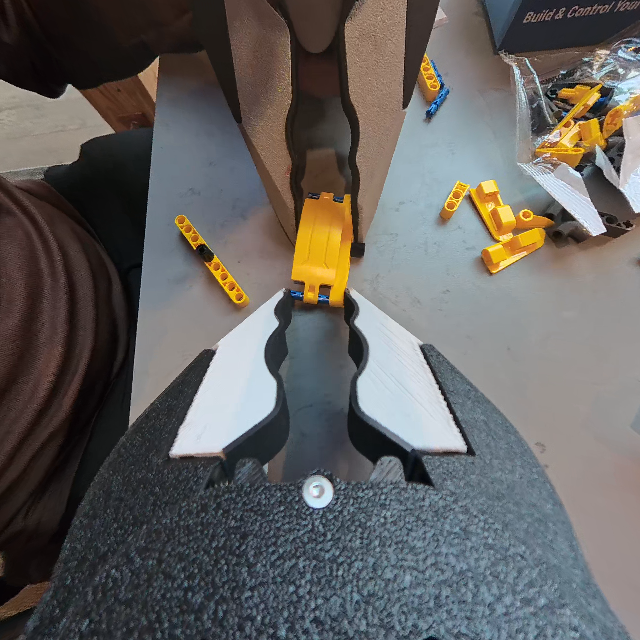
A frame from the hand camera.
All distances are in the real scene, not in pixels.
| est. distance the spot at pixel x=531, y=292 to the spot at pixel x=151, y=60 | 33.7cm |
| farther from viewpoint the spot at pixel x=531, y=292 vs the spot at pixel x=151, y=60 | the spot at pixel x=151, y=60 |
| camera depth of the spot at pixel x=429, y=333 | 14.7cm |
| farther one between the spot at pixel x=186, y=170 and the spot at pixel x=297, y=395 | the spot at pixel x=186, y=170 |
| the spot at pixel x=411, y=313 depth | 15.0cm |
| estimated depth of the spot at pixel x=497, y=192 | 15.8cm |
